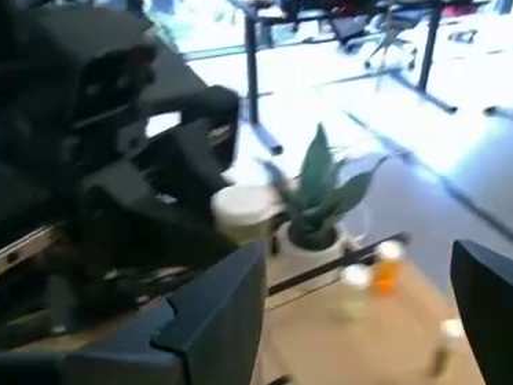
(1) Relative to my fingertips, how far to the side is the round white cap at (389, 249)?
(A) left by 6.1 centimetres
(B) right by 6.1 centimetres
Solution: B
(2) Moving forward 20 centimetres along where it's aimed, does the hand stay short of the round white cap at (389, 249)?
(A) No
(B) Yes
Solution: B
